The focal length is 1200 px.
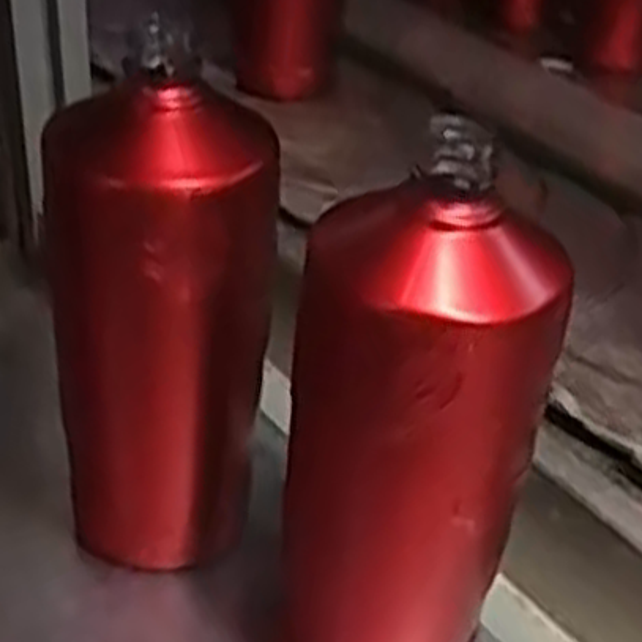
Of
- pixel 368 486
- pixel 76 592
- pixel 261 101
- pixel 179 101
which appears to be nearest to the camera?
pixel 368 486

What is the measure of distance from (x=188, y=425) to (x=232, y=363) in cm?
3.1

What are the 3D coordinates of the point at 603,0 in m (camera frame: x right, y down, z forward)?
(0.236, -0.266, 1.015)

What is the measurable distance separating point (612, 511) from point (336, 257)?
195 millimetres

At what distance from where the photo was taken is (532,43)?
1144mm

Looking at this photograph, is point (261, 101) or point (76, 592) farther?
point (261, 101)

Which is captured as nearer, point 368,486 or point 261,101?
point 368,486

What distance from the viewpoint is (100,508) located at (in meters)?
0.499

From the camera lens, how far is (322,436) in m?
0.398

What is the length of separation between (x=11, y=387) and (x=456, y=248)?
1.148 ft

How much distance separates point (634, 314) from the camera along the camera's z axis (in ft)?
2.207

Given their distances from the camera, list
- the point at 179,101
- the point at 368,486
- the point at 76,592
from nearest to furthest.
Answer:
the point at 368,486
the point at 179,101
the point at 76,592

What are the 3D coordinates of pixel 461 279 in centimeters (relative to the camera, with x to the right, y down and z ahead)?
(4.3, -1.2, 36.7)

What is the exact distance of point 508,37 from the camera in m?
1.134

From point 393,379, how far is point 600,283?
14.01 inches

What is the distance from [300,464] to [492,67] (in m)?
0.605

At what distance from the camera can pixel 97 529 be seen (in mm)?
504

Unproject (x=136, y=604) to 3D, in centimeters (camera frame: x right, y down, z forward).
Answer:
(-7.5, 11.6, 48.4)

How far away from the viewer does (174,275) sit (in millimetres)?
432

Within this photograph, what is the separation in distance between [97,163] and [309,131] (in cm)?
53.6

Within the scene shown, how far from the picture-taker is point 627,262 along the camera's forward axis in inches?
28.41

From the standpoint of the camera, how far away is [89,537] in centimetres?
50.7

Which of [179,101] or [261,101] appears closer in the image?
[179,101]
